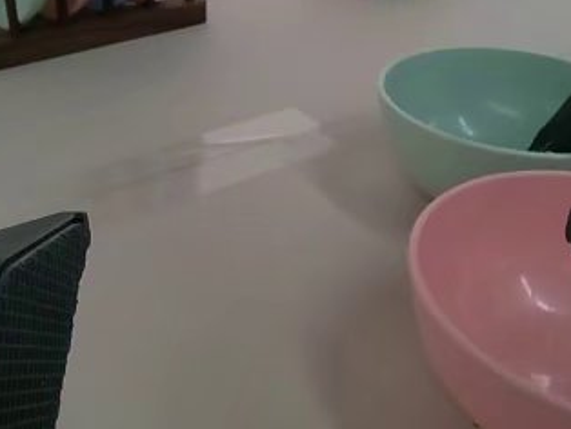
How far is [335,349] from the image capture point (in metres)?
0.29

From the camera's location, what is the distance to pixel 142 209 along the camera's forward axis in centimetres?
37.2

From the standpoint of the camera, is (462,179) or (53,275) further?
(462,179)

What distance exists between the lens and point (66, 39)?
0.53 m

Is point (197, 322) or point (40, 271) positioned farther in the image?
point (197, 322)

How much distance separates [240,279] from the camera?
0.33 meters

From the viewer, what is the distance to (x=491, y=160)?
0.32m

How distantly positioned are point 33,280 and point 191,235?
0.27 metres

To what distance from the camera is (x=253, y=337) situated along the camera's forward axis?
29.4cm

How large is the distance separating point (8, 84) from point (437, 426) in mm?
396

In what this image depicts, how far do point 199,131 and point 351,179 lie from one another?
10.9 centimetres

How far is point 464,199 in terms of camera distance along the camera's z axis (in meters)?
0.29

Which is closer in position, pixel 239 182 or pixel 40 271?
pixel 40 271

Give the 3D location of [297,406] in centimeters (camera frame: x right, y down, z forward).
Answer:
(0.4, 6.9, 26.4)

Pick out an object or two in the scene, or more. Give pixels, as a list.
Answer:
- pink bowl (542,317)

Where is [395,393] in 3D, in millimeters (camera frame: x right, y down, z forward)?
(40, 66, 269)

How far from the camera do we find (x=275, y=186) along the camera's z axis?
39.5 centimetres
